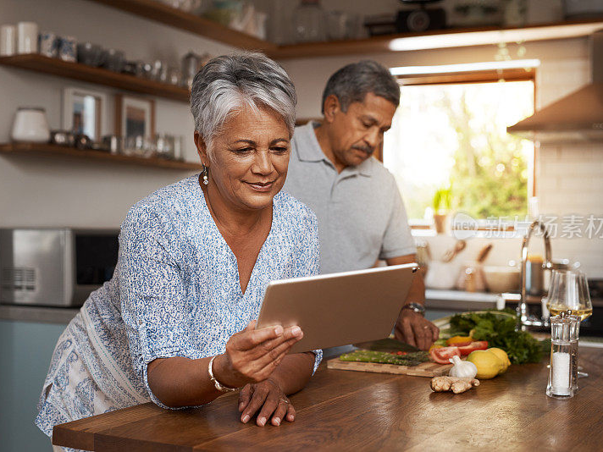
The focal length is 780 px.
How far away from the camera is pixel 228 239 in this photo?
168 cm

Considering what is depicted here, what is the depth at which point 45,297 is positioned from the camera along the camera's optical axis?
11.1 ft

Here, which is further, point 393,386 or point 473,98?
point 473,98

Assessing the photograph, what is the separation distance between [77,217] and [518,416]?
113 inches

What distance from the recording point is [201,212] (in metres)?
1.65

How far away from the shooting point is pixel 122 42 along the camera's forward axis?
416 centimetres

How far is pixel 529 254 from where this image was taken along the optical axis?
491cm

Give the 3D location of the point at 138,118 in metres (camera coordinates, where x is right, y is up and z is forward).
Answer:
(-0.89, 0.59, 4.24)

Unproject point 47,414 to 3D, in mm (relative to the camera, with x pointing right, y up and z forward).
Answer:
(-617, -458, 1888)

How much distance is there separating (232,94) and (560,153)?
147 inches

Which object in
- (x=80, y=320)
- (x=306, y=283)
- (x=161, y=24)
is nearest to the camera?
(x=306, y=283)

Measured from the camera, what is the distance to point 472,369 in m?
1.89

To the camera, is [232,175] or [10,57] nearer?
[232,175]

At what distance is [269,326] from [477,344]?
0.96 m

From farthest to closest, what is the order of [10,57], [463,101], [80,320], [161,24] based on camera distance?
[463,101]
[161,24]
[10,57]
[80,320]

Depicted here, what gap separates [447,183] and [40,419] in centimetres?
387

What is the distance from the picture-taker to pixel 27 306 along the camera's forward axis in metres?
3.43

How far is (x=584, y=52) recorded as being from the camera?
4.74 m

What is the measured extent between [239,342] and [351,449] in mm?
258

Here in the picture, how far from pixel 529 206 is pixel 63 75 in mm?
2954

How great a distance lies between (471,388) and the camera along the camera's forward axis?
182cm

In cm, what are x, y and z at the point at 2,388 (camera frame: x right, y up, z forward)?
(-132, -72, 342)

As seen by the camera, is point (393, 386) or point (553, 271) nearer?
point (393, 386)
